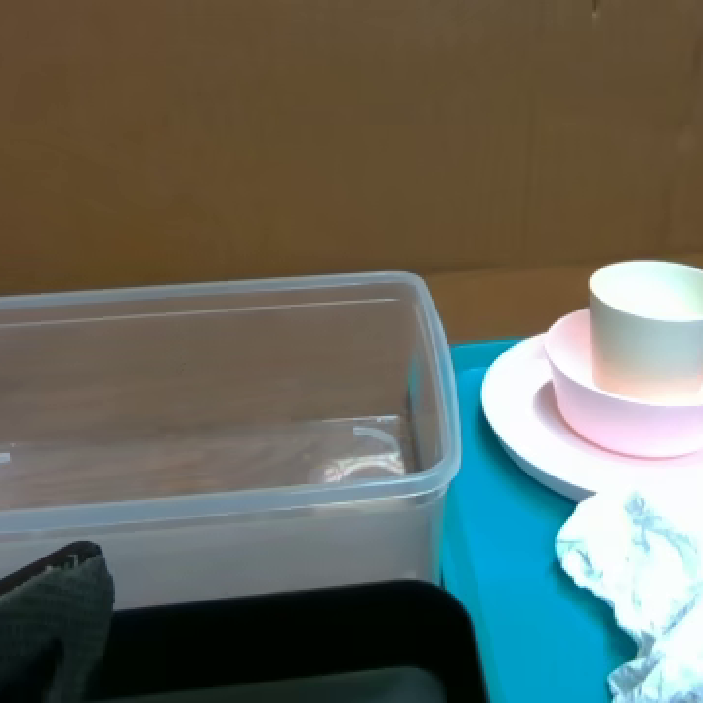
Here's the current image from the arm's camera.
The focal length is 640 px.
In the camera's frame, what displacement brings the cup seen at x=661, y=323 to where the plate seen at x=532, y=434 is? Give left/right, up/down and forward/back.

2.3 inches left, 2.4 inches down, 1.6 inches forward

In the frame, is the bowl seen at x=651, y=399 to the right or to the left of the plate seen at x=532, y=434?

right

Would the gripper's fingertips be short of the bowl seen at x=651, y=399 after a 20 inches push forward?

no

